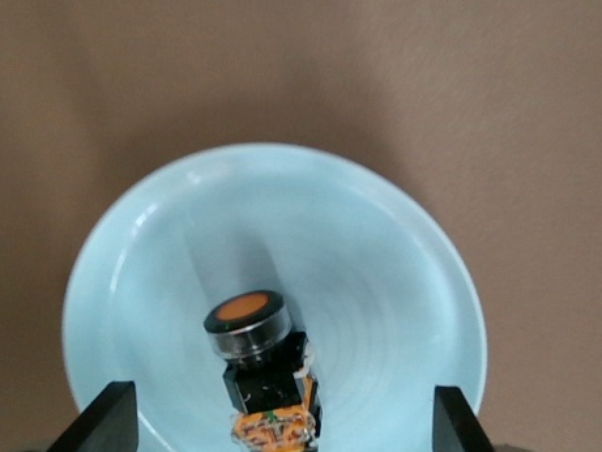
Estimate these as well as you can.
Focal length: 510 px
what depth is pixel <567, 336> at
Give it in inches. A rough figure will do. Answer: 9
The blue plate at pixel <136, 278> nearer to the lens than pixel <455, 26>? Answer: No.
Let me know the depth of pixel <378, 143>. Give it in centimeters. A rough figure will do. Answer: 21
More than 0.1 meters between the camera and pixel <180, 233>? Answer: Yes.
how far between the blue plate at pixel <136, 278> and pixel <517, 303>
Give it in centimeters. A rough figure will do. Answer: 17
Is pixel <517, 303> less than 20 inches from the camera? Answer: Yes.
